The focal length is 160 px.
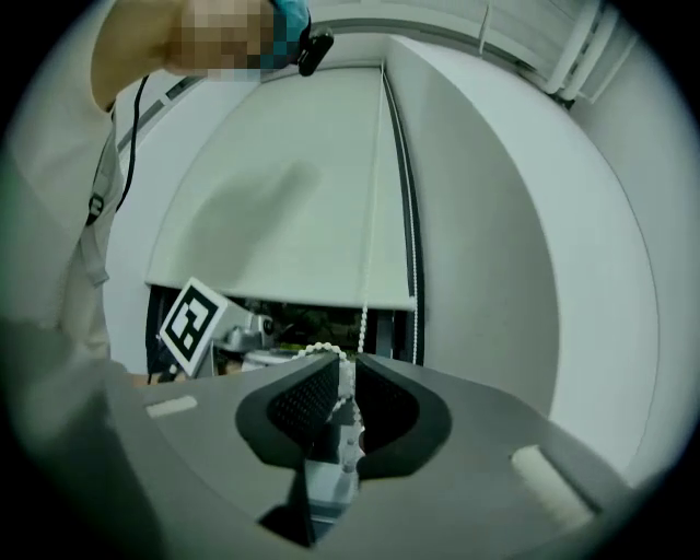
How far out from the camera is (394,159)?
349mm

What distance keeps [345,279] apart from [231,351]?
19.1 cm

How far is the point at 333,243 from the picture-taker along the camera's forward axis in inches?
11.33

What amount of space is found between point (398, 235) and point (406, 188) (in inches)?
5.09

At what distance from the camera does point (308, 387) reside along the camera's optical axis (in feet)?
0.235

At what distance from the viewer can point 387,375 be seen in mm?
73

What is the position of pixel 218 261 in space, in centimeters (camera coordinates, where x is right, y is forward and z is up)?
(-26.6, 27.5, 2.7)

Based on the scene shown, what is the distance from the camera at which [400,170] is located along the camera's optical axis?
1.110ft

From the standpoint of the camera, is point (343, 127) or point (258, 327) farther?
point (343, 127)

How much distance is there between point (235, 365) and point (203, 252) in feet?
1.001

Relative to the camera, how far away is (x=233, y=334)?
114 millimetres

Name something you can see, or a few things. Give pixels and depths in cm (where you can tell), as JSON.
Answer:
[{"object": "window", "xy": [317, 324]}, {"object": "roller blind", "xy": [283, 198], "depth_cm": 31.4}]

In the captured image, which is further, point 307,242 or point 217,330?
point 307,242

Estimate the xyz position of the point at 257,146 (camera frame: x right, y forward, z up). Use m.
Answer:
(-0.275, 0.368, 0.375)

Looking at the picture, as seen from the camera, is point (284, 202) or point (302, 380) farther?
point (284, 202)

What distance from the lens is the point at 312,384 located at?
0.244 feet

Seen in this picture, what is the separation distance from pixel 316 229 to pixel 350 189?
0.373ft

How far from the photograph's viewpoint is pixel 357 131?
379 mm
